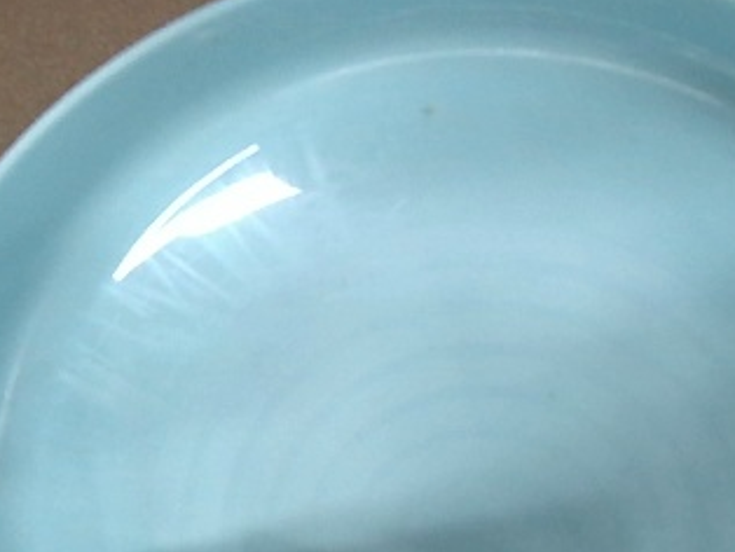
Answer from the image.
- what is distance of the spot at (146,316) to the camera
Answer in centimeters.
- About 14.1 centimeters from the camera.
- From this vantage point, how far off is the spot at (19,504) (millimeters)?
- 147 millimeters, roughly.
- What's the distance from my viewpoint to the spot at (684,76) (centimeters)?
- It's roughly 12.1 centimeters from the lens.
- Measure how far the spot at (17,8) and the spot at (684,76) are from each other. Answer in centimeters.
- That's roughly 9.7 centimeters.
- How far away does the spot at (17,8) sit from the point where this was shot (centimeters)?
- 14.5 centimeters.
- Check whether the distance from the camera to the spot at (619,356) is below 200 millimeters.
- Yep.
